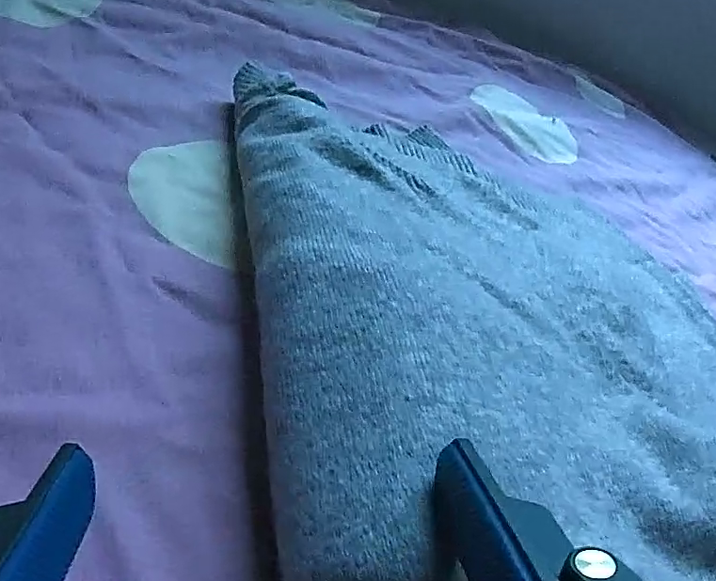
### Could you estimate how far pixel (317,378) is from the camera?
5.9 in

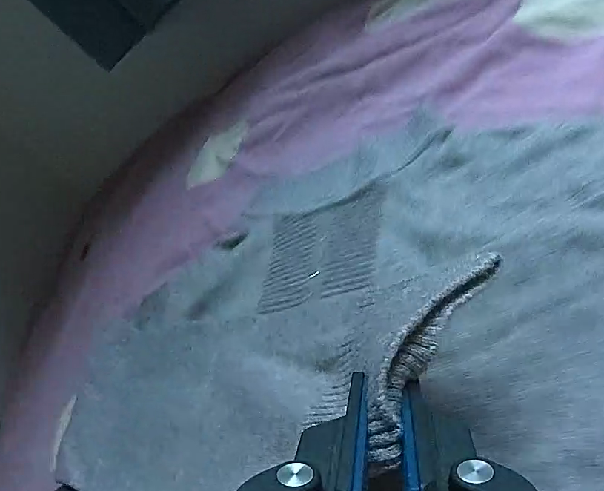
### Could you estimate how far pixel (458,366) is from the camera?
6.8 in

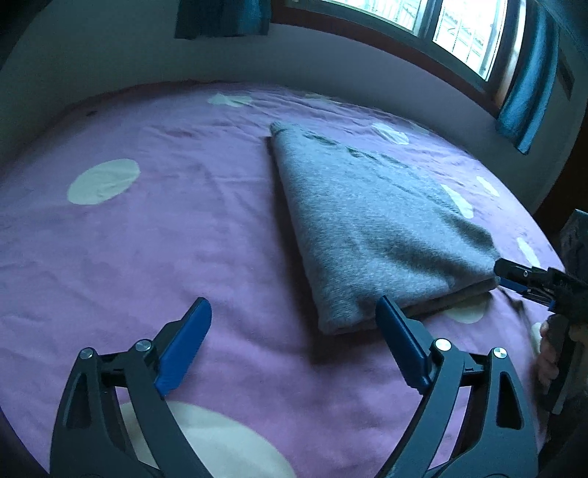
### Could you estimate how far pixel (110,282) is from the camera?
4.6 in

